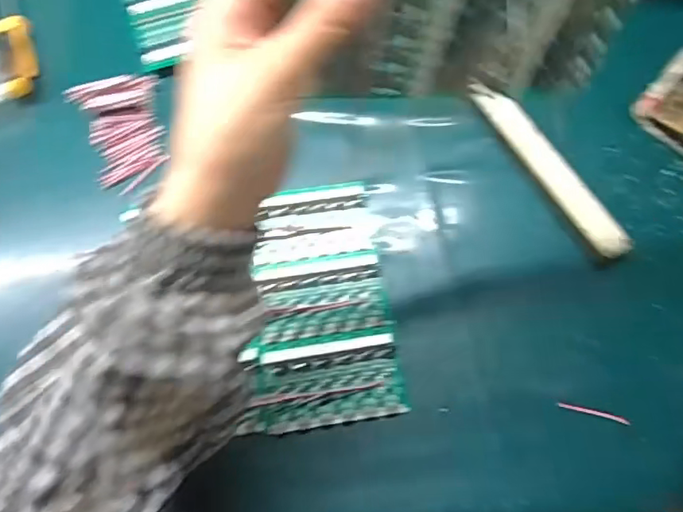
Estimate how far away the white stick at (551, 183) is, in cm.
46.6
